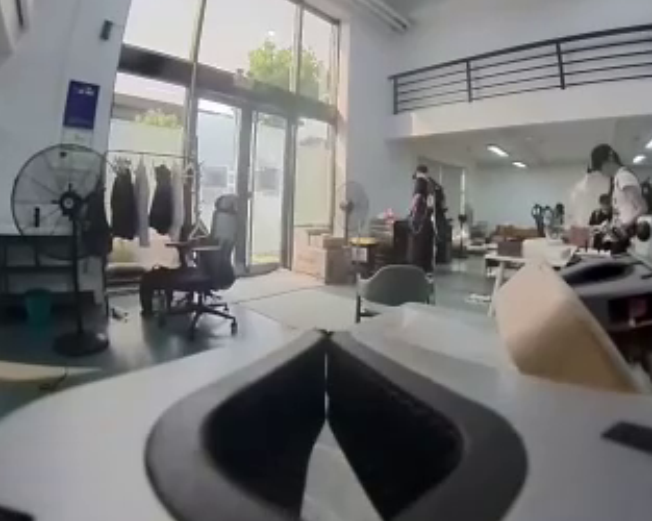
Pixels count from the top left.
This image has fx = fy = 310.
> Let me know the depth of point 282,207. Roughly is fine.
Roughly 4.5 m.
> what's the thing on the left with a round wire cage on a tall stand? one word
Fan
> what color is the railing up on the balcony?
The balcony railing is black.
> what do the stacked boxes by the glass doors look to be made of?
They look like cardboard.
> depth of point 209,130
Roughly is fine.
Roughly 3.5 m.
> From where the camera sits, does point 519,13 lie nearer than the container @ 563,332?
No.
